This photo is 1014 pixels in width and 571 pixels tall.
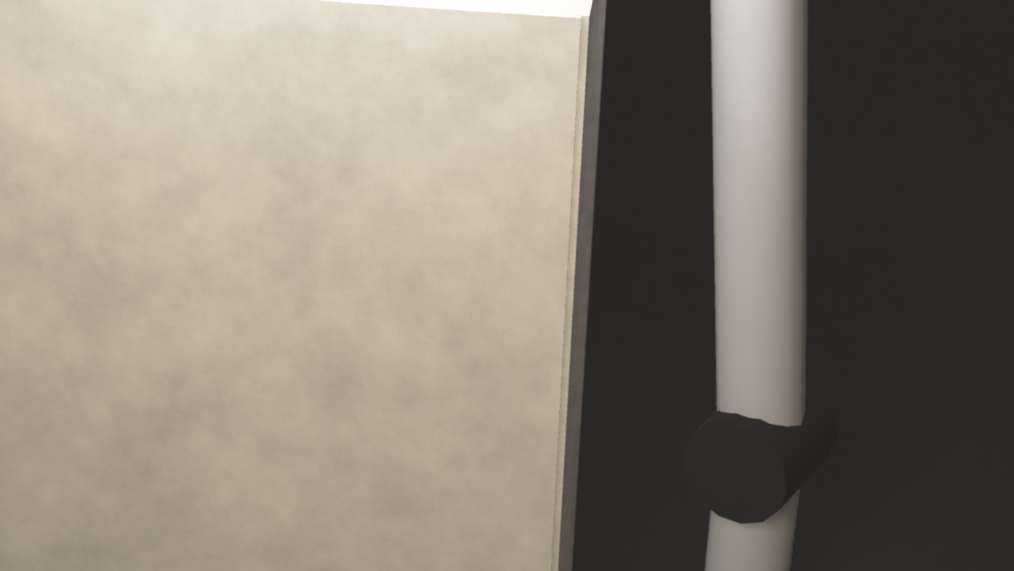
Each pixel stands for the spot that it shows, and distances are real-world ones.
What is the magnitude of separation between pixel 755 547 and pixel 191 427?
1.655 feet

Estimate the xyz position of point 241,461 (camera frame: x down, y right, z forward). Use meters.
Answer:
(0.126, -0.190, 1.402)

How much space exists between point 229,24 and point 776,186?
0.462 meters

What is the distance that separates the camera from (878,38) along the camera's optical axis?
10.105ft

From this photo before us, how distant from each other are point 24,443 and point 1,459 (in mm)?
24

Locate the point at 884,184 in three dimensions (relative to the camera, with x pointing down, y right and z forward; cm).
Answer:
(-13.3, 49.8, 258.5)

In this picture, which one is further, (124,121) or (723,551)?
(723,551)

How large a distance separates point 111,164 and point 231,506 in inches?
10.79

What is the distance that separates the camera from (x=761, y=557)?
163.3 centimetres

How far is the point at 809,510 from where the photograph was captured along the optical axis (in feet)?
6.222

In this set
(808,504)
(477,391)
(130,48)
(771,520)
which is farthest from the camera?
(808,504)

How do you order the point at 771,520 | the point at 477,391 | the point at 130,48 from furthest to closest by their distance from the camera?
the point at 771,520
the point at 477,391
the point at 130,48

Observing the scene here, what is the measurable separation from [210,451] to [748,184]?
0.451 meters

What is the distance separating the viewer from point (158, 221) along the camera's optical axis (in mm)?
1320

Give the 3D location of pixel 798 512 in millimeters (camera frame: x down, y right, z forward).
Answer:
(219, 281, 1892)

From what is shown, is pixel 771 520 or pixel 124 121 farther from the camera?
pixel 771 520

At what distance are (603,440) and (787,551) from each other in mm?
380

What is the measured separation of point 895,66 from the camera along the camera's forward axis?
9.760 feet

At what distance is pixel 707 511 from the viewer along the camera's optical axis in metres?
1.888

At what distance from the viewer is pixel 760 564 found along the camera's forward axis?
163.6cm

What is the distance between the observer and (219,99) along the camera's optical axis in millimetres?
1275

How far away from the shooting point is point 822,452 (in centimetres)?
161.7
